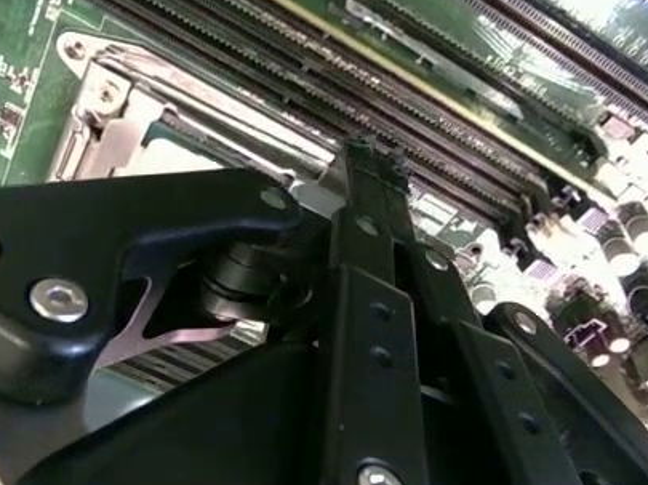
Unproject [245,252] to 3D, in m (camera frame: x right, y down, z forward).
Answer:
(-0.013, 0.002, 0.105)

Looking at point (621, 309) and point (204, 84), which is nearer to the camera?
point (204, 84)

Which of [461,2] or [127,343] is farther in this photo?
[461,2]

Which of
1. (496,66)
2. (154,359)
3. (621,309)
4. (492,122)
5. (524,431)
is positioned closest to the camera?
(524,431)

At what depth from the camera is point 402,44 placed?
135mm

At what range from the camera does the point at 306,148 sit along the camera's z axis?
17.3 centimetres

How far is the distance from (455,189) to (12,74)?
4.90 inches

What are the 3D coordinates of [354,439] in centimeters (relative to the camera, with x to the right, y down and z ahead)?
(0.3, 2.1, 6.7)

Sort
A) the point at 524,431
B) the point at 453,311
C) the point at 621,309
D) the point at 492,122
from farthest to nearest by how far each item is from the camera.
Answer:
the point at 621,309
the point at 492,122
the point at 453,311
the point at 524,431

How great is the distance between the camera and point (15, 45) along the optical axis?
0.537 feet

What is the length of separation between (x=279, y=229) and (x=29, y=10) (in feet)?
0.33

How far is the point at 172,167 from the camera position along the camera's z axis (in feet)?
0.57

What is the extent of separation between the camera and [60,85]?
0.556 feet

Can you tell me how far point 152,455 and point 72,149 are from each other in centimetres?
13.1

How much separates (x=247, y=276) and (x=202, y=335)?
0.01 meters

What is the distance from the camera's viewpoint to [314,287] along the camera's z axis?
103mm

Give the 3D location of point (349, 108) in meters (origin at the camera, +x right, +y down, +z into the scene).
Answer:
(0.007, -0.035, 0.166)

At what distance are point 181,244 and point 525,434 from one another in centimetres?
5.4

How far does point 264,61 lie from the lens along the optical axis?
0.16m

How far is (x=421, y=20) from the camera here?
0.496ft

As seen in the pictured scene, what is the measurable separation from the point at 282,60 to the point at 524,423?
0.11 meters

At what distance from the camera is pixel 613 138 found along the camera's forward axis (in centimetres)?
16.6
